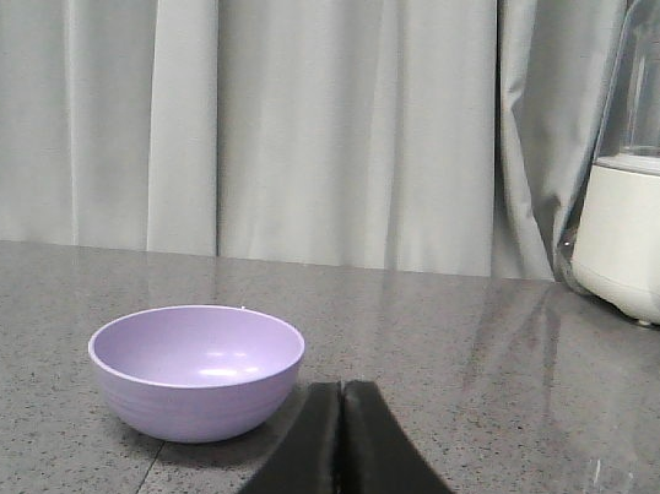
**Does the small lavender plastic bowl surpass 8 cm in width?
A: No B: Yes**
B

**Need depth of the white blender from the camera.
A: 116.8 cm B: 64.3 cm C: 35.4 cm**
B

